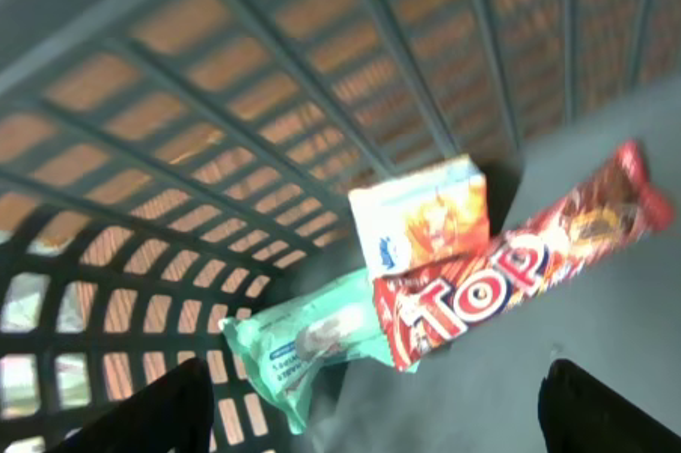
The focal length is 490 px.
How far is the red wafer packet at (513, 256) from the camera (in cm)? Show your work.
Real size ≈ 17.1 cm
Opposite edges: (383, 327), (648, 183)
Size in the image = √((648 − 383)² + (327 − 183)²) = 302 px
Depth = focal length × real size ÷ size in the image = 490 × 17.1 ÷ 302 = 27.7 cm
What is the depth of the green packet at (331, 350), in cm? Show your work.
Real size ≈ 8.5 cm
Opposite edges: (249, 380), (381, 332)
Size in the image = √((381 − 249)² + (380 − 332)²) = 140 px
Depth = focal length × real size ÷ size in the image = 490 × 8.5 ÷ 140 = 29.8 cm
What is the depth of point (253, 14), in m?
0.15
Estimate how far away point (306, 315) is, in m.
0.29
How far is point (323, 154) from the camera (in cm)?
23.2
